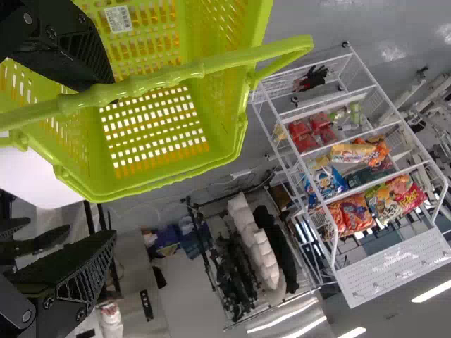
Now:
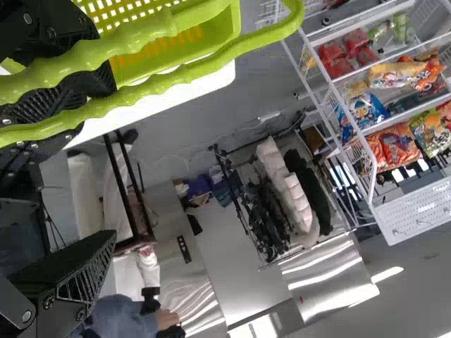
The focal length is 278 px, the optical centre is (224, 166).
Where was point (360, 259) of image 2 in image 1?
[325, 318]
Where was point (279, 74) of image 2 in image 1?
[252, 137]
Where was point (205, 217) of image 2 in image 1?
[171, 270]
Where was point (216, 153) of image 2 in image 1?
[188, 206]
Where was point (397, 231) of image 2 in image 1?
[356, 294]
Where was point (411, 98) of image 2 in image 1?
[365, 170]
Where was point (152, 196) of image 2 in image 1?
[118, 246]
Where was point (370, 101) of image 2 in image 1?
[332, 173]
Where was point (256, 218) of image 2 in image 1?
[224, 273]
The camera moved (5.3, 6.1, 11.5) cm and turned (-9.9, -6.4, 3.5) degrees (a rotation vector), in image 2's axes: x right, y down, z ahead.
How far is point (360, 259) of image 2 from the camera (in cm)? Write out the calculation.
Same point in image 1: (325, 318)
Lens distortion: small
With the camera's turn undone = (325, 318) rotated by (9.9, 6.4, -3.5) degrees = (360, 259)
Parallax in x = 360 - 360 = 0 px, too small to triangulate
Depth: about 350.8 cm
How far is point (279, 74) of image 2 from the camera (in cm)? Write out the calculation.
Same point in image 1: (252, 137)
Lens distortion: small
With the camera's turn undone = (252, 137) rotated by (9.9, 6.4, -3.5) degrees = (282, 83)
Parallax in y = 83 - 74 = 9 px, too small to triangulate
Depth: about 249.0 cm
